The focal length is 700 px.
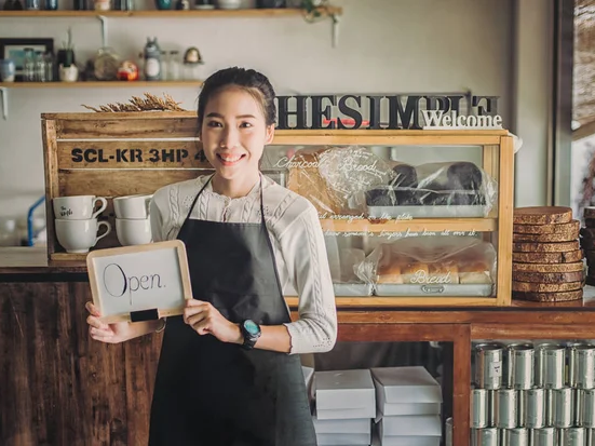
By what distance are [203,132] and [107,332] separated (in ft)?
1.43

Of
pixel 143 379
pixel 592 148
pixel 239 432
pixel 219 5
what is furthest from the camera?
pixel 219 5

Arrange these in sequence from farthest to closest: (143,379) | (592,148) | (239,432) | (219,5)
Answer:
(219,5) → (592,148) → (143,379) → (239,432)

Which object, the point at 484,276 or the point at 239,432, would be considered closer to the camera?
the point at 239,432

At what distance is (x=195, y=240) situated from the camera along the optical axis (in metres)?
1.38

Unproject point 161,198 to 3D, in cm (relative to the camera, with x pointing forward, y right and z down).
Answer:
(144, -28, -5)

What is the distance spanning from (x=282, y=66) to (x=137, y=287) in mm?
3193

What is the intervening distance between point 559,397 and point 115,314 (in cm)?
126

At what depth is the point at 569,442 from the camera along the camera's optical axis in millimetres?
1928

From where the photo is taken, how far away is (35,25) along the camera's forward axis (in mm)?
4328

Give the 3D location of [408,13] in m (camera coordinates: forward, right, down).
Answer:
(4.27, 0.68, -1.29)

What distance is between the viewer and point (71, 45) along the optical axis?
14.2 feet

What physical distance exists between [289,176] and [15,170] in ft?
10.1

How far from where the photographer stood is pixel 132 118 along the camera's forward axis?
6.27ft

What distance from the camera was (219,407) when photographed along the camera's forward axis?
4.60 feet

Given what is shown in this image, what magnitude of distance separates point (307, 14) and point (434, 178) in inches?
103

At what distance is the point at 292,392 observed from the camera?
1.43 m

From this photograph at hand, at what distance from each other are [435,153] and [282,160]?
1.35ft

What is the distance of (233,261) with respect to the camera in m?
1.37

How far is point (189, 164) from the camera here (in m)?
1.94

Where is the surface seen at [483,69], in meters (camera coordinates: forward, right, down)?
(4.27, 1.14, -0.94)

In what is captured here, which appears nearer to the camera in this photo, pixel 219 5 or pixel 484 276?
pixel 484 276

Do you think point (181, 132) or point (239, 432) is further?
point (181, 132)
